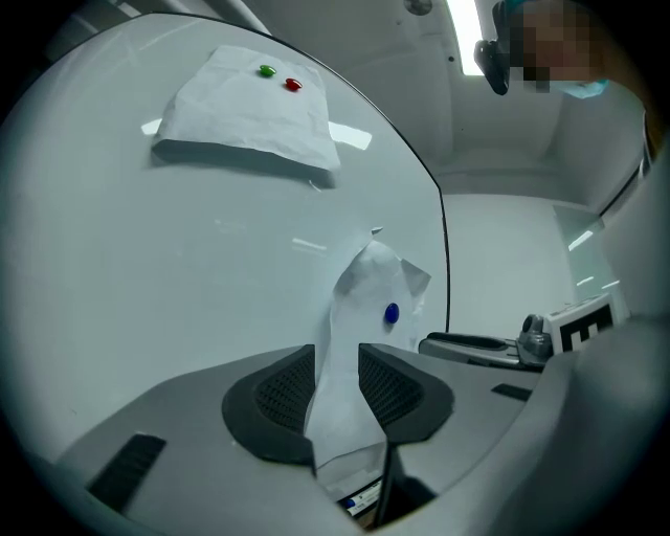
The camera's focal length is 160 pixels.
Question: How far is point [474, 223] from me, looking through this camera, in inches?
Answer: roughly 45.9in

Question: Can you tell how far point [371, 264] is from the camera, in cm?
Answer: roughly 20.3cm

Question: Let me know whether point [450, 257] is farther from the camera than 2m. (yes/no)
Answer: no

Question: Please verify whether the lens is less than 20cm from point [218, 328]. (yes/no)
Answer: yes

